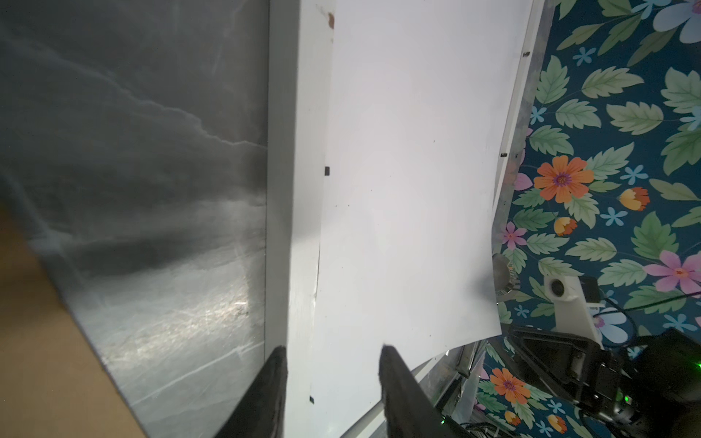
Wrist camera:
Operator: Which one's nearer, the spot at x=268, y=364 or the spot at x=601, y=252?
Robot: spot at x=268, y=364
Operator: How much distance separates the camera from the spot at x=411, y=362, in m? Just the number.
Robot: 0.082
Operator: So how far away from us is the spot at x=50, y=183 in this picture, in m? Just the number.
Robot: 0.077
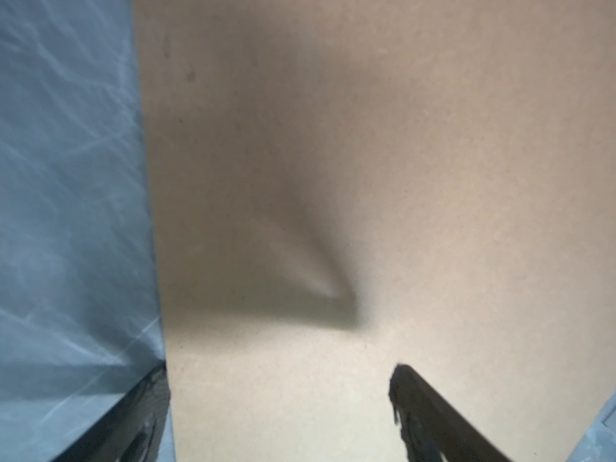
Operator: Which one's nearer, the spot at x=403, y=400 or the spot at x=466, y=228?
Robot: spot at x=403, y=400
Operator: How much distance separates the camera from the spot at x=514, y=155, in m? Just the number.
Robot: 0.105
Operator: So how far away from us is the spot at x=362, y=357 in this picture, in m? Just the number.
Robot: 0.117
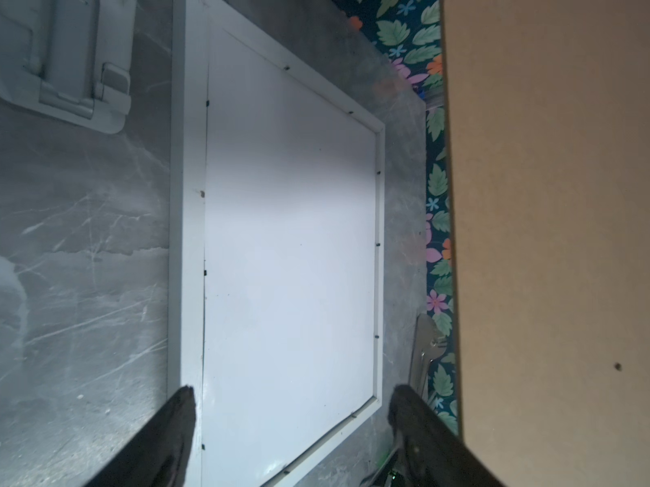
Operator: Which one's nearer, the spot at x=581, y=138 or the spot at x=436, y=371?
Robot: spot at x=581, y=138
Operator: How much distance separates the camera from the spot at x=570, y=127, in m? Just the number.
Robot: 0.124
Operator: So how far away from us is the spot at x=340, y=409 in this picture, in m? Just the number.
Robot: 0.374
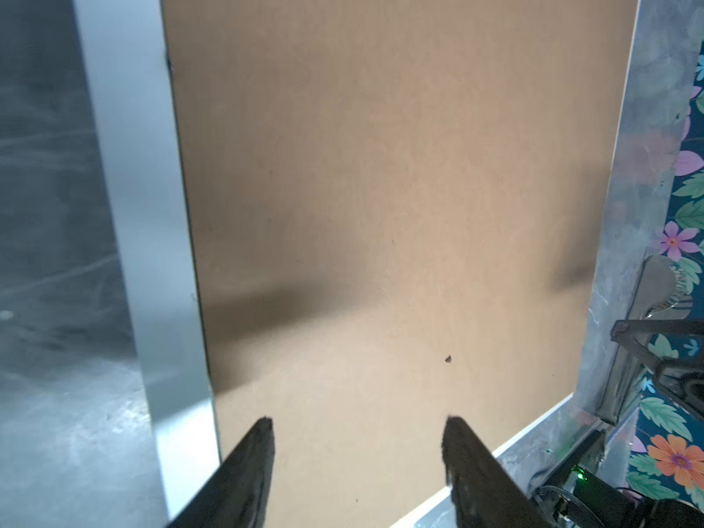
Operator: Which one's nearer, the spot at x=370, y=177 or the spot at x=643, y=238?
Robot: spot at x=370, y=177
Operator: How much distance separates the camera from the spot at x=371, y=127, in m? Just the number.
Robot: 0.122
Operator: So how far away from us is the spot at x=371, y=476 in this picture, in m? Just the number.
Robot: 0.158
